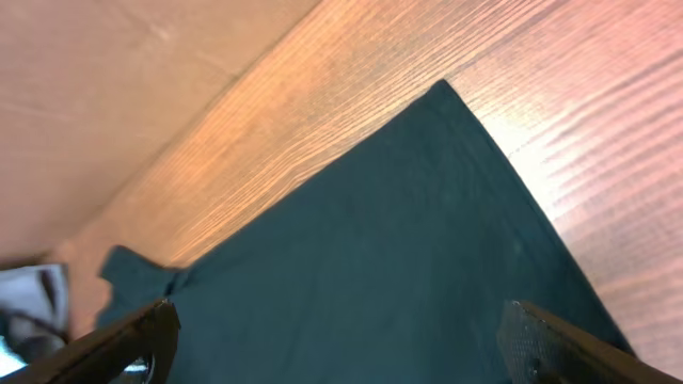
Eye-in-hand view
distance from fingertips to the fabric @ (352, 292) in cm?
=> 24.7
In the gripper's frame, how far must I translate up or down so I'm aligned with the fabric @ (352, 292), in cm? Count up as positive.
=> -15.6
